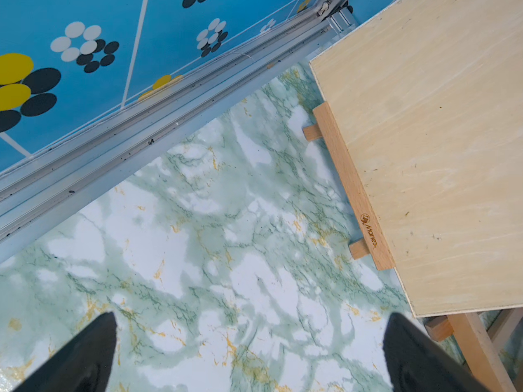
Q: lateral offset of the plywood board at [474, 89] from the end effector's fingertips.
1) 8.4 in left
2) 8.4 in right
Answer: 2
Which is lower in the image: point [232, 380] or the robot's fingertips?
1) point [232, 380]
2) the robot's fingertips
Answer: 1
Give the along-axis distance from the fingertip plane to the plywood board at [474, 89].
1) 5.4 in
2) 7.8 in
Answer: 2
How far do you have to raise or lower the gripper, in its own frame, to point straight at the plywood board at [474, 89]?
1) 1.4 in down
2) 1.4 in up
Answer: 2
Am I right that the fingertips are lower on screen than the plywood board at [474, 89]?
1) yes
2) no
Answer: 1
